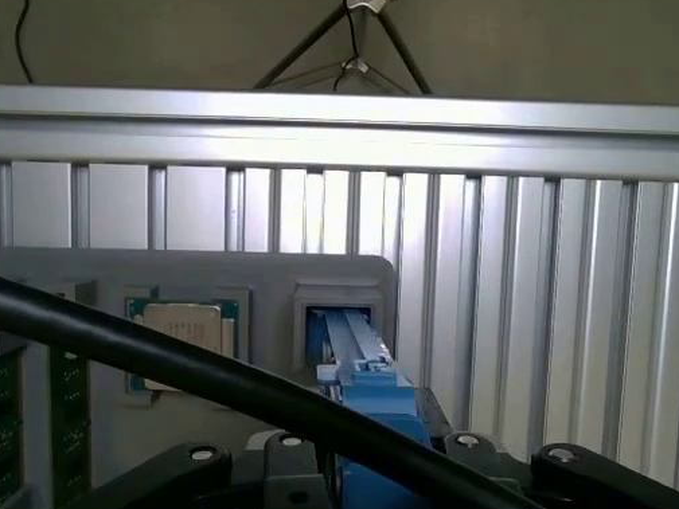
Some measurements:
Query: What's the distance between the spot at [486, 159] and the spot at [205, 14]?
(A) 169.9 cm
(B) 57.8 cm
(C) 99.1 cm
Result: (C) 99.1 cm
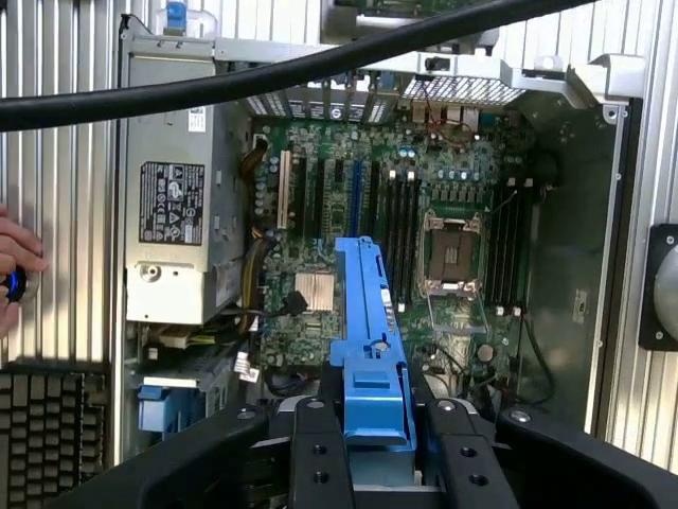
Query: What's the distance between the spot at [280, 397] and the motherboard at [424, 223]?
(A) 102.1 cm
(B) 52.1 cm
(C) 200.4 cm
(D) 26.5 cm
Result: (D) 26.5 cm
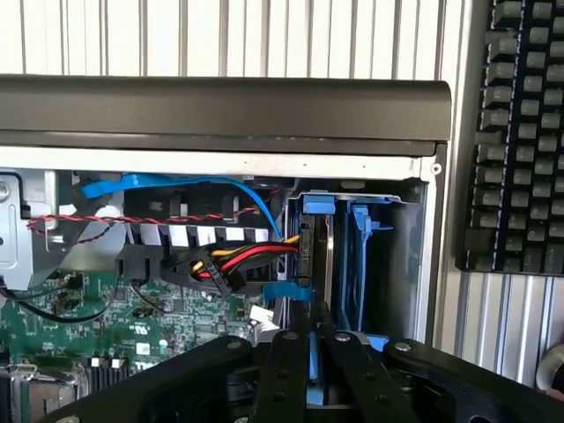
Query: What's the distance between the disk at [315, 252] and the keyboard at [519, 132]?
(A) 22.5 cm
(B) 13.4 cm
Result: (A) 22.5 cm
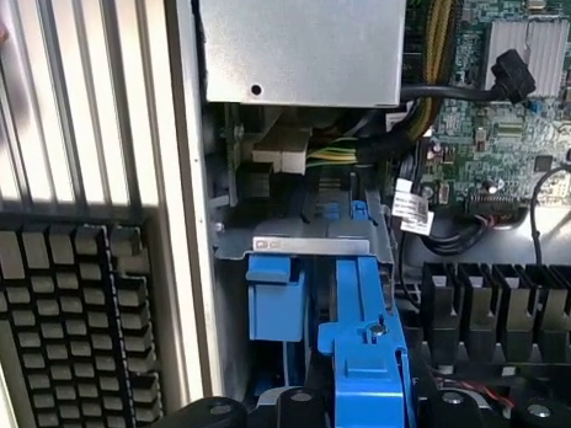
Query: What's the distance between the black finned block at [64, 342] and the disk at [367, 342]?
(A) 31.4 cm
(B) 130.0 cm
(C) 63.9 cm
(D) 264.7 cm
Result: (A) 31.4 cm
